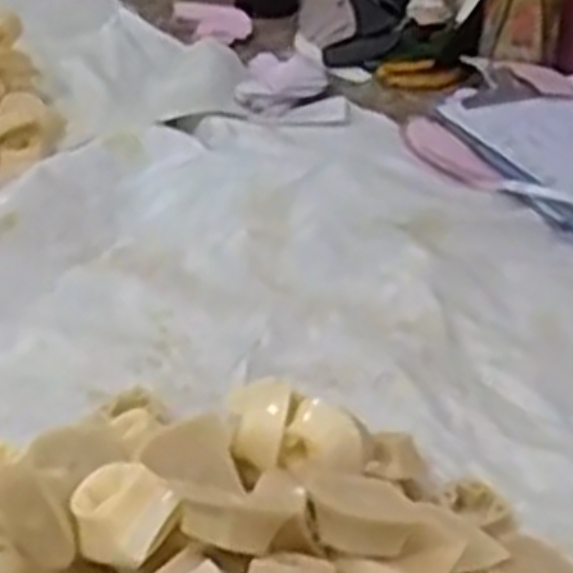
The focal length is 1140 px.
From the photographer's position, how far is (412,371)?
657 millimetres

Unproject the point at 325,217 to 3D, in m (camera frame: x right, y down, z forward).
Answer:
(0.026, -0.047, 0.771)

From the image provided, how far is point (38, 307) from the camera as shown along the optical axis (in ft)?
2.251

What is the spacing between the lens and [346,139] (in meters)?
0.914

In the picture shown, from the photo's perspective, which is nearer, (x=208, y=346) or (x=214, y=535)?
(x=214, y=535)

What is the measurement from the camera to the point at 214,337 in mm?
686

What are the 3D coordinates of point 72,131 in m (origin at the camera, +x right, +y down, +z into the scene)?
(-0.173, -0.125, 0.908)

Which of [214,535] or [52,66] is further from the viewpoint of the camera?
[52,66]

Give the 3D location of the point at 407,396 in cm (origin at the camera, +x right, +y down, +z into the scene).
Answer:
(6.6, 6.1, 63.7)

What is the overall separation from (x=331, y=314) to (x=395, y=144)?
9.76 inches

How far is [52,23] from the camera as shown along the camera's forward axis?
1.065 metres

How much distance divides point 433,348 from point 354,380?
6.1cm

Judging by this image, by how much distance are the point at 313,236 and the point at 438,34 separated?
36.5 cm

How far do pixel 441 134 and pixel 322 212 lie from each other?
17.8cm

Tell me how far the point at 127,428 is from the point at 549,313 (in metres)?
0.303

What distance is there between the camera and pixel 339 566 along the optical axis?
46.0cm

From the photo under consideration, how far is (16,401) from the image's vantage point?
24.32 inches

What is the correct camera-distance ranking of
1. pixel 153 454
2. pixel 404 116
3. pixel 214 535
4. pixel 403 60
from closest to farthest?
pixel 214 535
pixel 153 454
pixel 404 116
pixel 403 60

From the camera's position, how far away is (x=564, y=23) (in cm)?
99.2

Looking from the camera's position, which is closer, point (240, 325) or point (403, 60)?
point (240, 325)

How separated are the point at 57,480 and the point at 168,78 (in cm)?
56.4

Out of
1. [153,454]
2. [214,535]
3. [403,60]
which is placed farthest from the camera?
[403,60]

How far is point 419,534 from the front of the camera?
47.1 centimetres
